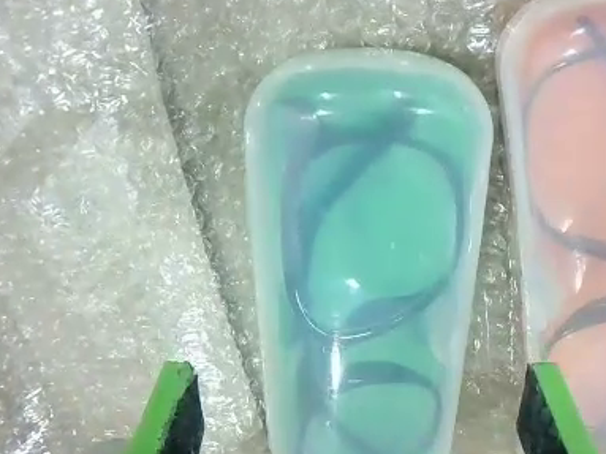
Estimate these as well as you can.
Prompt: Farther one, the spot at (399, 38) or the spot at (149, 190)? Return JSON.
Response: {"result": "spot at (149, 190)"}

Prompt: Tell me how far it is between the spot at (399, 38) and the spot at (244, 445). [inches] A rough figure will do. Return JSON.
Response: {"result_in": 6}

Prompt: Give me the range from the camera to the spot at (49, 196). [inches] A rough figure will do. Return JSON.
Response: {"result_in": 7}

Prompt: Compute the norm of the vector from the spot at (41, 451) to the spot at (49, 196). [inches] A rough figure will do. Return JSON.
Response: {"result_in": 5}

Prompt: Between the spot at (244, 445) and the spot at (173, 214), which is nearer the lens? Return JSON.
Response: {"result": "spot at (173, 214)"}

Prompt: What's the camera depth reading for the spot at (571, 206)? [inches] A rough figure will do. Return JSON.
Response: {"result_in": 6}

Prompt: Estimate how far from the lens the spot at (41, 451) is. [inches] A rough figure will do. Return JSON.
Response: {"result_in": 9}

